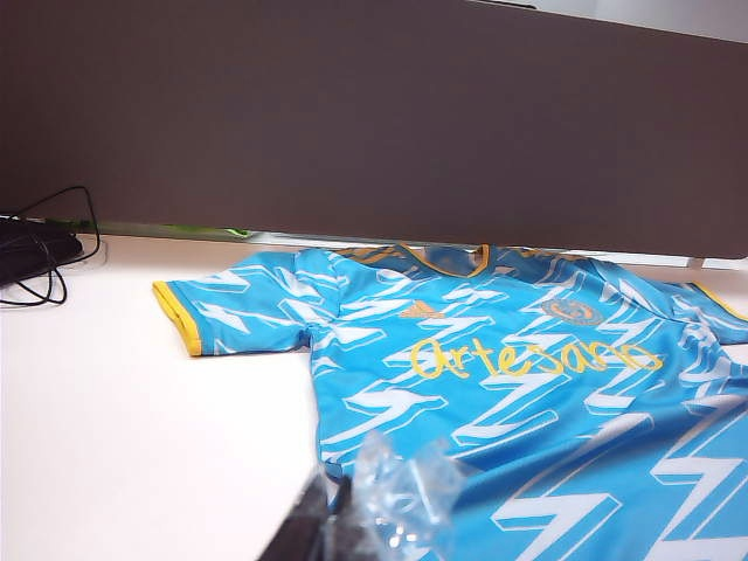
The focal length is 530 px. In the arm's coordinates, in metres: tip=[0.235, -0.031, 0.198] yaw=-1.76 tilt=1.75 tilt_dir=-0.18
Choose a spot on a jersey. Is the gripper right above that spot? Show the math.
Jersey: at (503, 387)
Going straight down, the gripper lands: below the picture
Gap right in the picture ≈ 0.130 m
Gap up in the picture ≈ 0.345 m
Picture right, in the arm's axes = (cos(yaw), sin(yaw)) = (cos(-1.76), sin(-1.76)) = (-0.188, -0.982)
Picture up, in the arm's axes = (-sin(yaw), cos(yaw)) = (0.982, -0.188)
Move = gap right × picture right + gap up × picture up = 0.130 × (-0.188, -0.982) + 0.345 × (0.982, -0.188) = (0.314, -0.193) m
Target = tip + move = (0.235, -0.031) + (0.314, -0.193) = (0.549, -0.224) m
Length of the move = √(0.314² + (-0.193)²) = 0.369 m
Lined up (within 0.02 m)? 0.369 ≥ 0.02, so no
